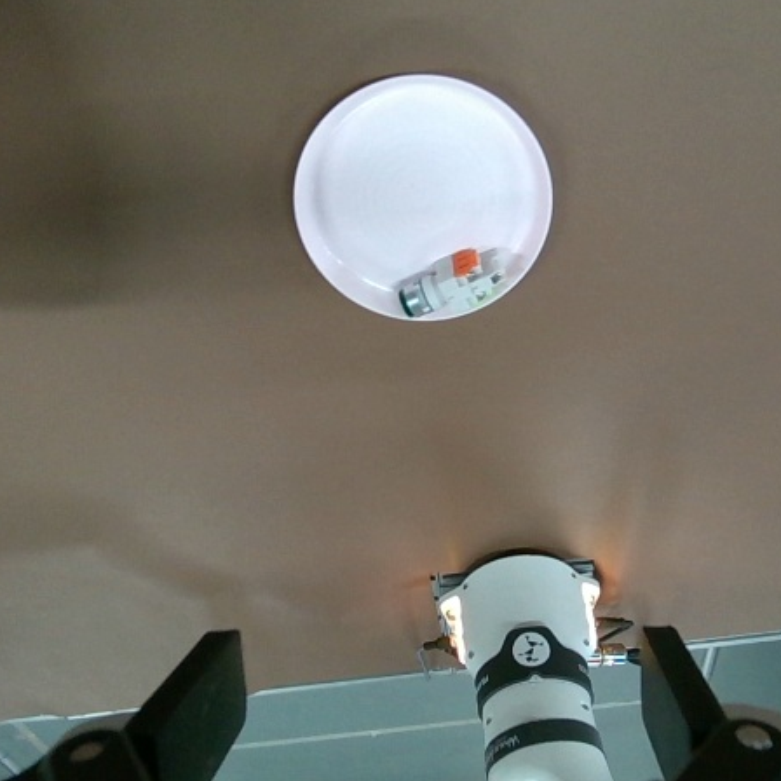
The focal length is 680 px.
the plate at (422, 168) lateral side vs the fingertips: Left.
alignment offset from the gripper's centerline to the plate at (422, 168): 0.032 meters left, then 0.182 meters up.
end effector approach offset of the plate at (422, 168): 0.341 meters.
